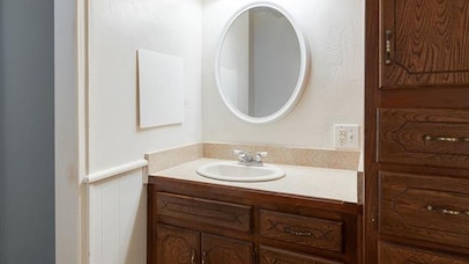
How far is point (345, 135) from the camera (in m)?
1.810
